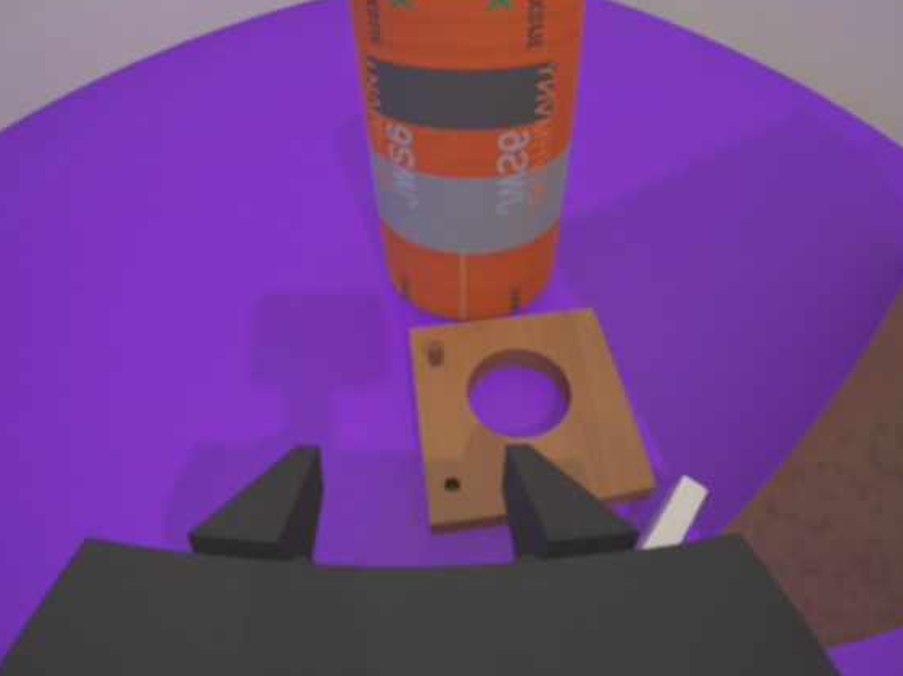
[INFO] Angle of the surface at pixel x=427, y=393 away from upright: 90 degrees
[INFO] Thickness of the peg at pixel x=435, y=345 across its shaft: 0.5 centimetres
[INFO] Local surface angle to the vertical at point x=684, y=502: 90 degrees
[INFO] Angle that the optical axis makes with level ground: 52 degrees
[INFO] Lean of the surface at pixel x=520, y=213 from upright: 0 degrees
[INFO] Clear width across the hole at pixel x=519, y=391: 3.3 centimetres
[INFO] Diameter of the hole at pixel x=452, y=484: 0.5 centimetres
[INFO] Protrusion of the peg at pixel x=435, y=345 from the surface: 0.8 centimetres
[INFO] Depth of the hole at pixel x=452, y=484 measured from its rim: 0.9 centimetres
